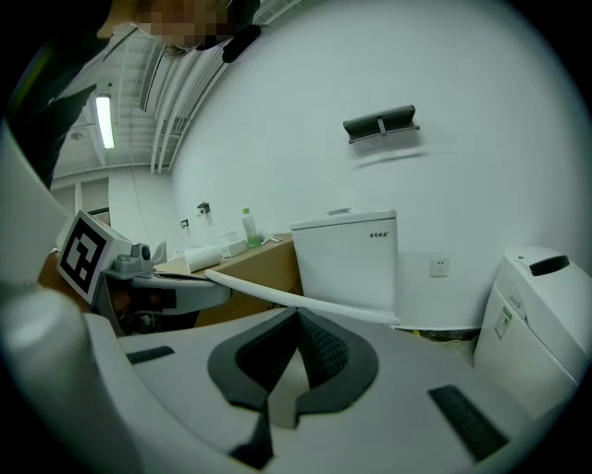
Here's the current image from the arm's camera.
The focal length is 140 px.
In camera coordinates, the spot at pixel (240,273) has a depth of 37.6 centimeters.
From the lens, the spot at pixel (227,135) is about 102.7 centimeters away.
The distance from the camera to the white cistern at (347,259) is 41.5 centimeters.
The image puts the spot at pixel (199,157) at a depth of 143.4 centimeters.
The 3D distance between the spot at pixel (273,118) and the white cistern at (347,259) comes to 93.9 centimeters.
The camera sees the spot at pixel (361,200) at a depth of 58.0 centimeters.
